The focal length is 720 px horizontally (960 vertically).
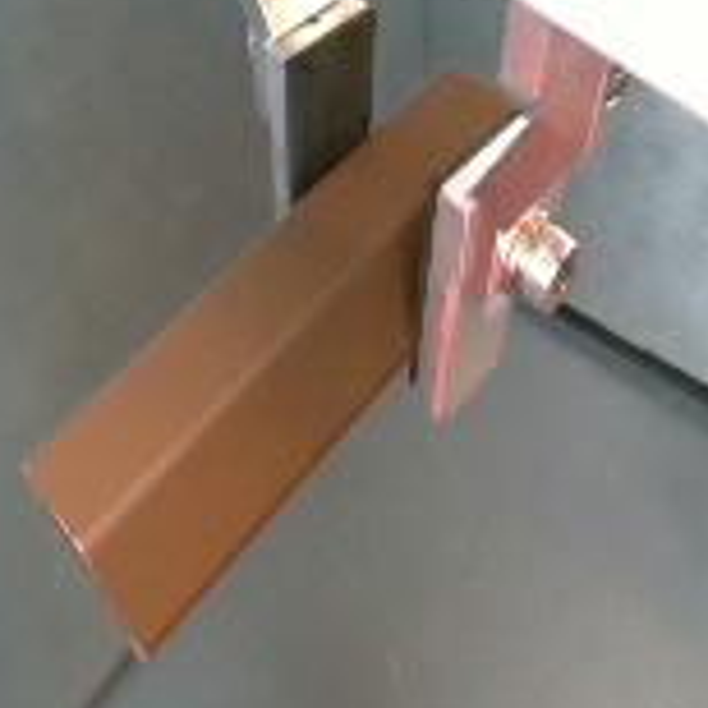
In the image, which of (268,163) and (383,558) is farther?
(268,163)

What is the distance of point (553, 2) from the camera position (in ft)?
0.261

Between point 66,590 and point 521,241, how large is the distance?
0.724ft

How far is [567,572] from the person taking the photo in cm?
31.2

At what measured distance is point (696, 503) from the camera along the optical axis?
0.330 m

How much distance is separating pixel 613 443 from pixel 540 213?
0.246 meters

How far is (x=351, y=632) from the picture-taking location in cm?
29.7

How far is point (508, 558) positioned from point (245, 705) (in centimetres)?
12.3

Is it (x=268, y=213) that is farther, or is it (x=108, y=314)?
(x=268, y=213)

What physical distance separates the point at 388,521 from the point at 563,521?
0.079m

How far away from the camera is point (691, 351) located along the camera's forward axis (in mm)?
355

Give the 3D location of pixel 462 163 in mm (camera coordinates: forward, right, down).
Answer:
(143, 21, -27)

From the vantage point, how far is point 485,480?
0.336m

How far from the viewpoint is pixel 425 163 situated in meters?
0.144

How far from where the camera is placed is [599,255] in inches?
14.71

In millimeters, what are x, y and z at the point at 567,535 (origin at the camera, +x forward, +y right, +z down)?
(321, 96, 61)

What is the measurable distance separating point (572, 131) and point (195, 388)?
66 mm

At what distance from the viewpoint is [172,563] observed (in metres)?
0.114

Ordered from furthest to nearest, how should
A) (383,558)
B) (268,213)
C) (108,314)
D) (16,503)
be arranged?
(268,213), (383,558), (108,314), (16,503)

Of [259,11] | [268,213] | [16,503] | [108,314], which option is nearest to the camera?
[259,11]

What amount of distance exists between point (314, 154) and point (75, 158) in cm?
17.4

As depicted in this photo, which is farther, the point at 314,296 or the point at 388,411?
the point at 388,411

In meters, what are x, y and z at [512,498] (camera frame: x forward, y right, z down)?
(0.330, 0.073, 0.050)
